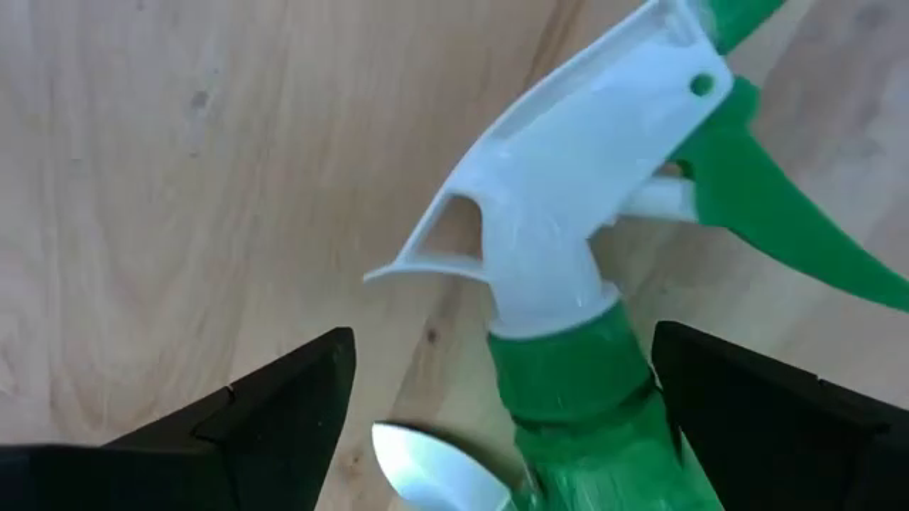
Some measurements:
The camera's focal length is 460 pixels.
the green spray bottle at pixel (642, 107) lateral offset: 0.023 m right
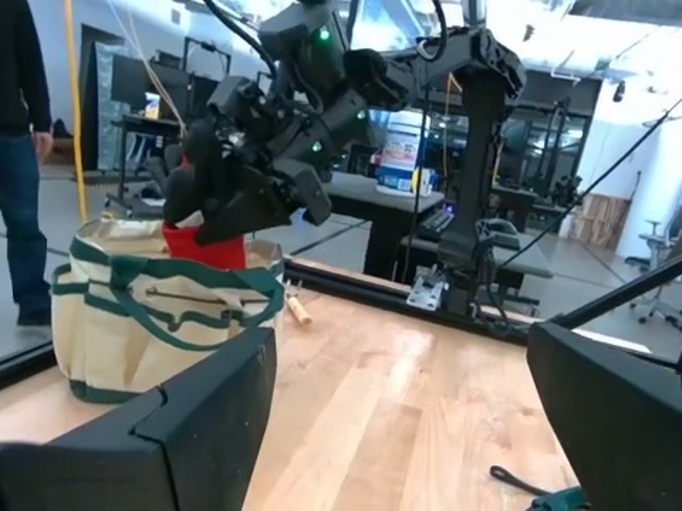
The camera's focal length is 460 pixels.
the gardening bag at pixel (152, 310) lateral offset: 0.173 m left
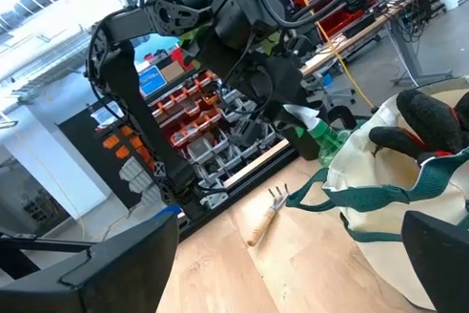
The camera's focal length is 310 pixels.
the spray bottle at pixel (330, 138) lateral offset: 0.104 m right
